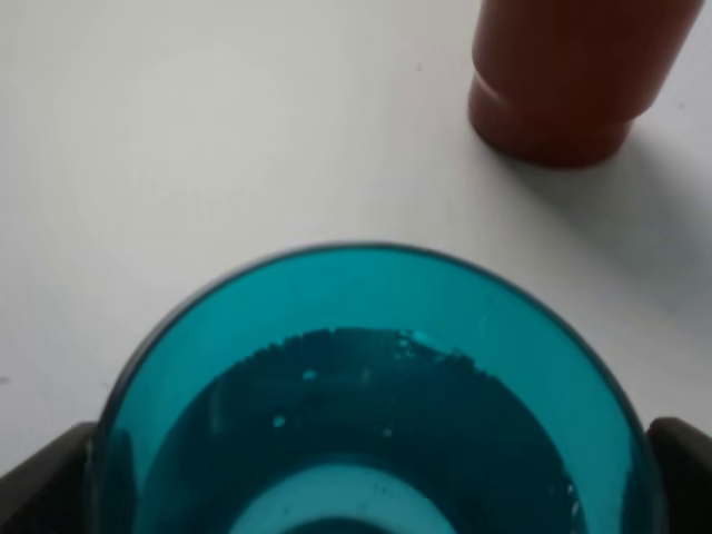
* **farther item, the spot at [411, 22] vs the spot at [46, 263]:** spot at [411, 22]
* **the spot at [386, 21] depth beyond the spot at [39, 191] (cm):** 8.6
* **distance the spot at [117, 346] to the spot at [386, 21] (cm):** 20.2
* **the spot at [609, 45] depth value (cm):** 21.7
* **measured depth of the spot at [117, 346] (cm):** 19.7
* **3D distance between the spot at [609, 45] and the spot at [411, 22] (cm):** 12.5
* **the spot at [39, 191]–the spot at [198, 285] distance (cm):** 6.9
